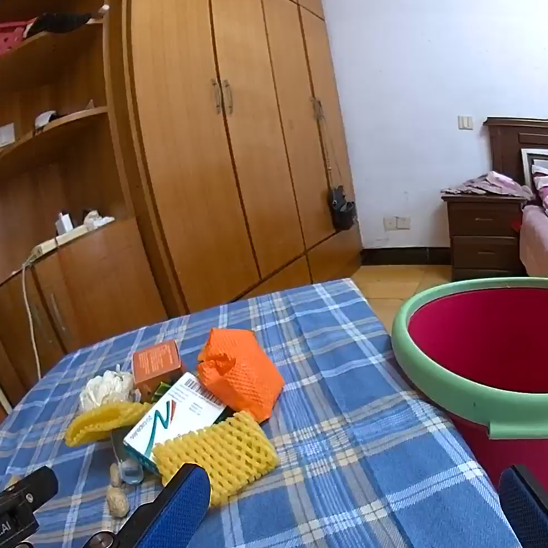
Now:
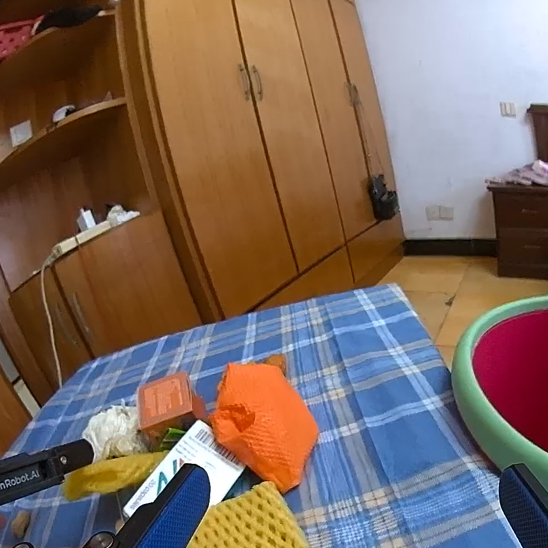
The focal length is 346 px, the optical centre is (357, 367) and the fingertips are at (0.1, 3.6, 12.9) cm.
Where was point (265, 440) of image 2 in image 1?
[243, 380]
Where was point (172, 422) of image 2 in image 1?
[163, 378]
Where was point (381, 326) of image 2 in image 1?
[335, 309]
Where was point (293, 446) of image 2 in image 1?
[264, 390]
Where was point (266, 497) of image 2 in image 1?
[243, 421]
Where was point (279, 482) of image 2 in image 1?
[254, 414]
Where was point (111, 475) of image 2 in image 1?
[113, 414]
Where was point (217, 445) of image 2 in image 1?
[203, 390]
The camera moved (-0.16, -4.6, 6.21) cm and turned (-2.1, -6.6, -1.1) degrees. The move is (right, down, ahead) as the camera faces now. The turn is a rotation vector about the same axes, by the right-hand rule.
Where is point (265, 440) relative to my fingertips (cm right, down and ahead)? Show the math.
Match in image 1: (243, 380)
Lens distortion: small
Without the rotation = (243, 380) rotated by (2.1, 6.6, 1.1) degrees = (286, 365)
Shift in y = 365 - 440 = -75 px
Pixels from centre = 365 - 367 = -2 px
Depth = (focal length × move down - pixels from centre × move ahead) / shift = (346 × (-4.6) - (-2) × 6.21) / (-75) = (-1591.6 - (-12.42)) / (-75) = -1579.18 / (-75) = 21.1 cm
Right of the camera ≈ -5.8 cm
Down from the camera ≈ 4.6 cm
From the fingertips = (right, down, depth) - fingertips = (-5.8, 4.6, 21.1) - (0.1, 3.6, 12.9) = (-5.9, 1.0, 8.2) cm
Would the fingertips close on that exact spot? no
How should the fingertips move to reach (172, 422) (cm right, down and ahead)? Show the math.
Match in image 1: (163, 378)
Lens distortion: too large to triangulate
Depth ≈ 23.6 cm
Right of the camera ≈ -14.2 cm
Down from the camera ≈ 4.3 cm
From the fingertips = (right, down, depth) - fingertips = (-14.2, 4.3, 23.6) - (0.1, 3.6, 12.9) = (-14.3, 0.7, 10.7) cm
Would the fingertips close on that exact spot? no
